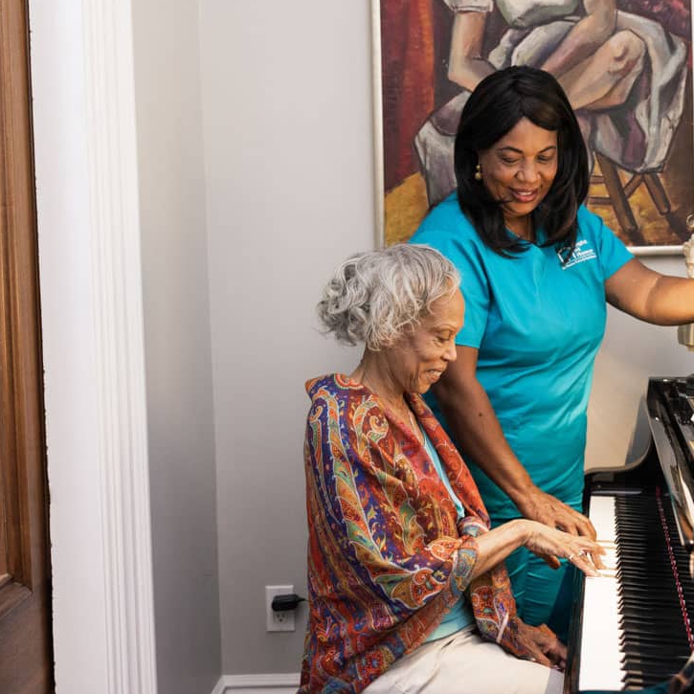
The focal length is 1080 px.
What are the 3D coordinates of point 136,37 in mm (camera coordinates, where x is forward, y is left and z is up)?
(2241, 435, 640)

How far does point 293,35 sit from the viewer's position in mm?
2896

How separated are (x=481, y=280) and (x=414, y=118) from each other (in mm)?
722

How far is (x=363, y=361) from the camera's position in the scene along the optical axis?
2.02m

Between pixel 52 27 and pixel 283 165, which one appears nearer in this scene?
pixel 52 27

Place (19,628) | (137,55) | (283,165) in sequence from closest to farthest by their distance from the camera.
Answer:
(19,628)
(137,55)
(283,165)

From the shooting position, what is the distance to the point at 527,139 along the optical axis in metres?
2.32

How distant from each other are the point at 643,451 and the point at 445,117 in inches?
41.2

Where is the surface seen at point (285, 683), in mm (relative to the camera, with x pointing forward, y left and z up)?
(3066, 169, -937)

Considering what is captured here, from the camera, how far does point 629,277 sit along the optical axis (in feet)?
8.23

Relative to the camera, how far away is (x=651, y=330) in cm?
289

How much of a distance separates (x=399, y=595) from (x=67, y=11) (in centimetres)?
118

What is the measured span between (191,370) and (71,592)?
2.66ft

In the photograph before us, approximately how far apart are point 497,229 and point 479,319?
0.21 meters

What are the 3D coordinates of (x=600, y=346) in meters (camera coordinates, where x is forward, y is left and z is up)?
(2.91, -0.69, 0.00)

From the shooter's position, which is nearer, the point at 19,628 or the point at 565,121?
the point at 19,628

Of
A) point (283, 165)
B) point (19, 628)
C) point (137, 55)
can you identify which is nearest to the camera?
point (19, 628)

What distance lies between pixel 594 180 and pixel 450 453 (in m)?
1.07

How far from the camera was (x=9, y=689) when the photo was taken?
1799mm

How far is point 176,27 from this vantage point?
264 centimetres

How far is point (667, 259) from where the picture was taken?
285cm

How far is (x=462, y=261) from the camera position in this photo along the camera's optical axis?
2.33m

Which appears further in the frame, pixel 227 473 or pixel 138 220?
pixel 227 473
